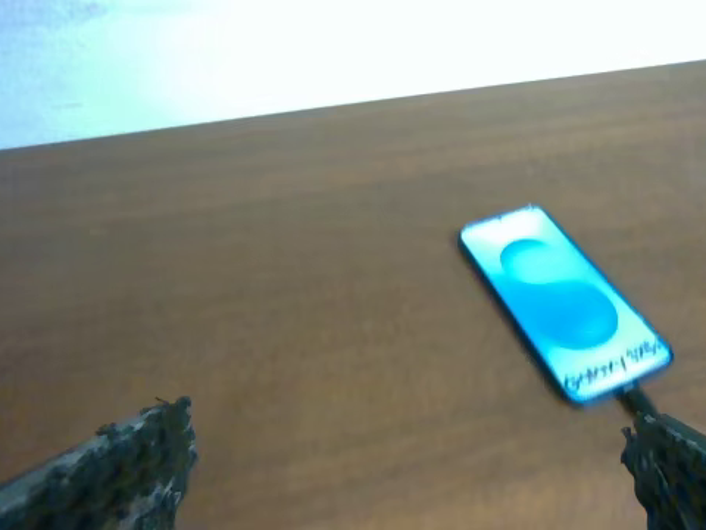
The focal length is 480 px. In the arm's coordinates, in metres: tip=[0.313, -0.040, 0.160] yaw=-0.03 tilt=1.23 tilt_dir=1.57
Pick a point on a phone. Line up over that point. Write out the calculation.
Phone: at (597, 345)
Going straight down, the gripper lands: below the image
Gap right in the image ≈ 0.100 m
Gap up in the image ≈ 0.130 m
Image right, in the arm's axes = (cos(yaw), sin(yaw)) = (cos(-0.03), sin(-0.03)) = (1.000, -0.030)
Image up, in the arm's axes = (-sin(yaw), cos(yaw)) = (0.030, 1.000)
Move = gap right × image right + gap up × image up = 0.100 × (1.000, -0.030) + 0.130 × (0.030, 1.000) = (0.104, 0.127) m
New position = tip + move = (0.313, -0.040) + (0.104, 0.127) = (0.417, 0.087) m
Distance to move = √(0.104² + 0.127²) = 0.164 m
Lined up before moving (within 0.02 m)? 0.164 ≥ 0.02, so no
